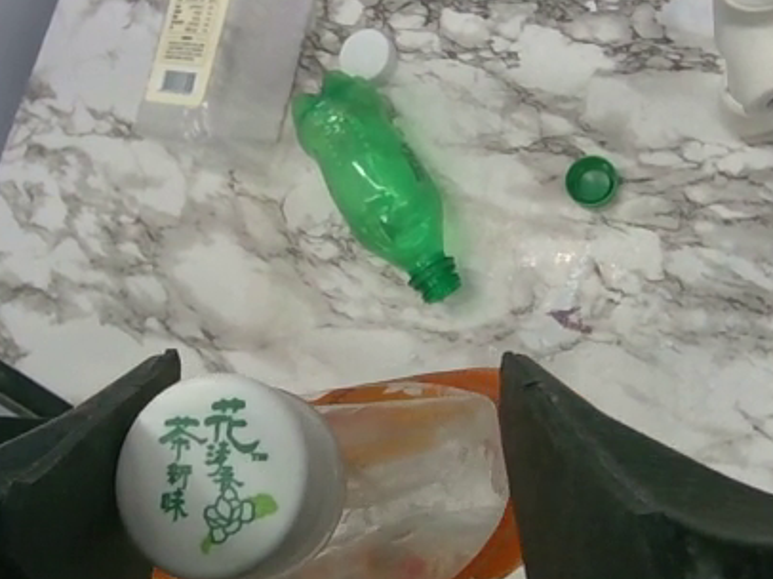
Question: If this shot were printed on clear film and looked at from the back, would the small white cap at pixel x=370, y=54 appear on the right or left of the dark green cap at pixel x=593, y=181? Answer in JSON.
Answer: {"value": "right"}

Question: If the dark green cap at pixel x=593, y=181 is the target, is a leftward correction in the camera view the wrong move? Answer in JSON.
Answer: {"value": "yes"}

